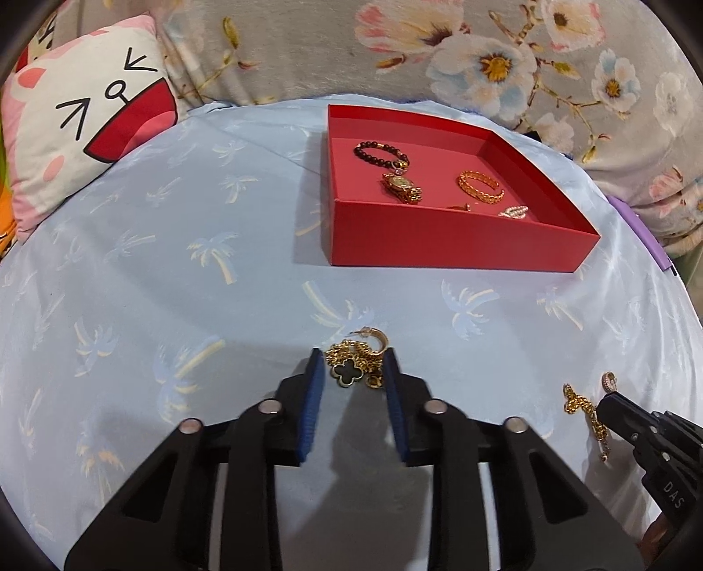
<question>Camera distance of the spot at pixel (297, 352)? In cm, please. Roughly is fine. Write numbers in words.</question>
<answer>thirteen centimetres</answer>
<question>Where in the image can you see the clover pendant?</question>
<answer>(349, 372)</answer>
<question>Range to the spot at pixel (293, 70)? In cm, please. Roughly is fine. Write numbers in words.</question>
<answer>thirty-six centimetres</answer>
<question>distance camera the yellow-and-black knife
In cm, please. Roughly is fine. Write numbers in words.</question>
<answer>can't see any yellow-and-black knife</answer>
